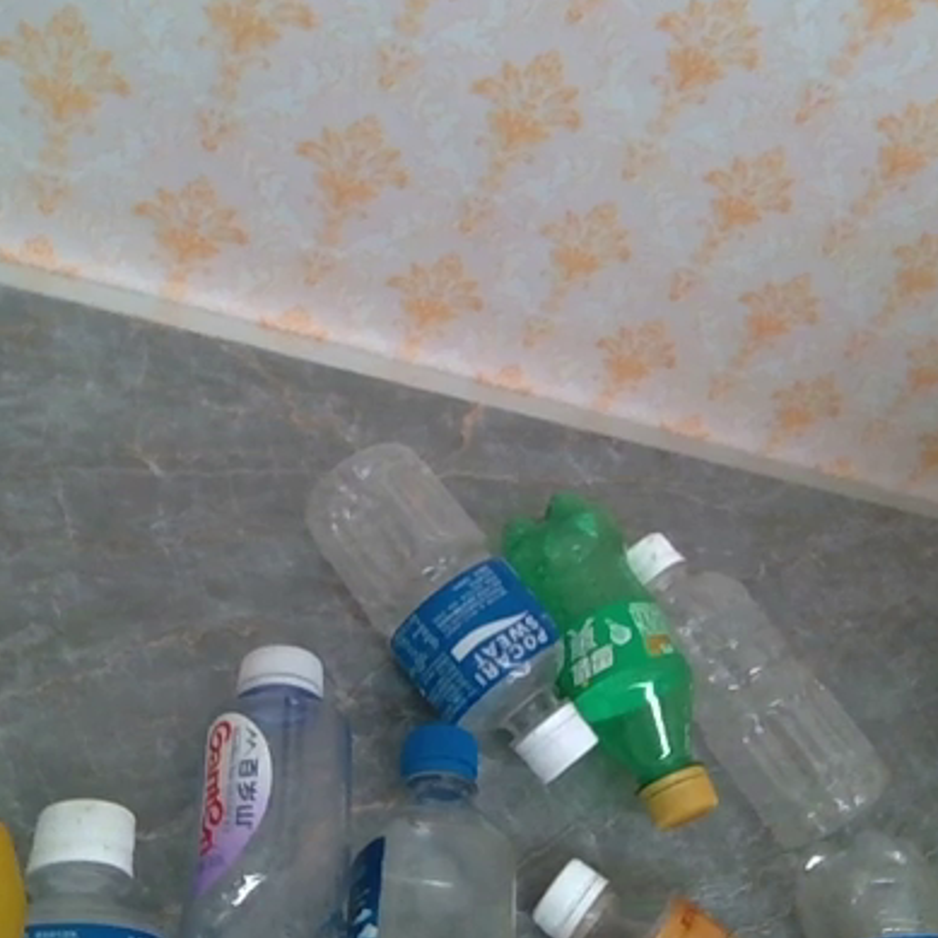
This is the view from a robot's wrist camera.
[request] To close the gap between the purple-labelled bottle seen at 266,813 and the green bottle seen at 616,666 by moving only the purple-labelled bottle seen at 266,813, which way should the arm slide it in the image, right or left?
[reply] right
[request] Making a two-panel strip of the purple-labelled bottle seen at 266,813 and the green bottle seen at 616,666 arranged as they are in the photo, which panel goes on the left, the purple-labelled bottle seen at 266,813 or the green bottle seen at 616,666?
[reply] the purple-labelled bottle
